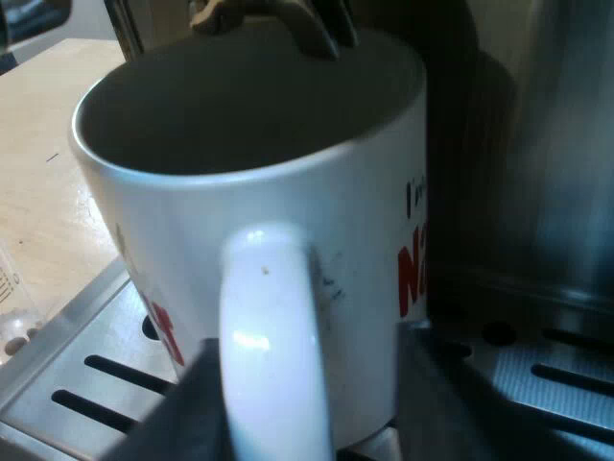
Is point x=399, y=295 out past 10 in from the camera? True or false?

False

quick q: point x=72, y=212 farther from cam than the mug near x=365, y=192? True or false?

True

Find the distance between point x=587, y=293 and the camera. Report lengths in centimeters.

Close to 19.4 cm.

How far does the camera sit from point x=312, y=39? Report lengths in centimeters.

About 12.7 cm.

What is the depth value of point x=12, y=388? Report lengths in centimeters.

It's 19.8 cm away.

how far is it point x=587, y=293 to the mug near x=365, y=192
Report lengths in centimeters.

About 11.4 cm, straight-line.

